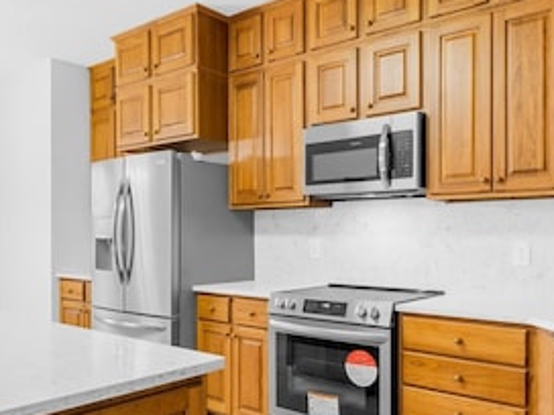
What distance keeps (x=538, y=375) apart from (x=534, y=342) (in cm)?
13

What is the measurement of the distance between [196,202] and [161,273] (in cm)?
51

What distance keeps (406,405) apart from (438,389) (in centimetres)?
19

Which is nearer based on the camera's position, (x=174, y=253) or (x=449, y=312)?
(x=449, y=312)

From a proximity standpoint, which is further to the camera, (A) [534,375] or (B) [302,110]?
(B) [302,110]

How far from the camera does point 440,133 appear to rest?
296 centimetres

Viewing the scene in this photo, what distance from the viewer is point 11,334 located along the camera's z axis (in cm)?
190

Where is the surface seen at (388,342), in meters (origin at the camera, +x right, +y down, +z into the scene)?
(0.52, 0.65, 2.71)

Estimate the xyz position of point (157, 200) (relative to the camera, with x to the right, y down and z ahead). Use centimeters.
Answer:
(-77, -4, 369)

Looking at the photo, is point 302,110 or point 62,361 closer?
point 62,361

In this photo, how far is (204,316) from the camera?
3617mm

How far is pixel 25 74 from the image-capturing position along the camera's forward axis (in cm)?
519

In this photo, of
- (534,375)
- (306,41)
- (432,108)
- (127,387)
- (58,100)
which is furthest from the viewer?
(58,100)

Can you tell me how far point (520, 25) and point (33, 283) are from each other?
4131mm

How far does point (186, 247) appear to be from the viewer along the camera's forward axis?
144 inches

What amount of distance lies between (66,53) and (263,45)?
1951 millimetres

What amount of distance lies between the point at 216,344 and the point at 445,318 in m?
1.52

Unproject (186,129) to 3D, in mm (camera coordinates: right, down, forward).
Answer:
(-599, -504, 3812)

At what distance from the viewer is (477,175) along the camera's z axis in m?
2.83

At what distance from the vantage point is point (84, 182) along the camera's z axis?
5.06m

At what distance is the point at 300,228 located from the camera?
3.92m

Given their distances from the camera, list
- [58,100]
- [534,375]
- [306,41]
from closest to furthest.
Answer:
1. [534,375]
2. [306,41]
3. [58,100]

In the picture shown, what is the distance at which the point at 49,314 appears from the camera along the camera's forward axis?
467 cm
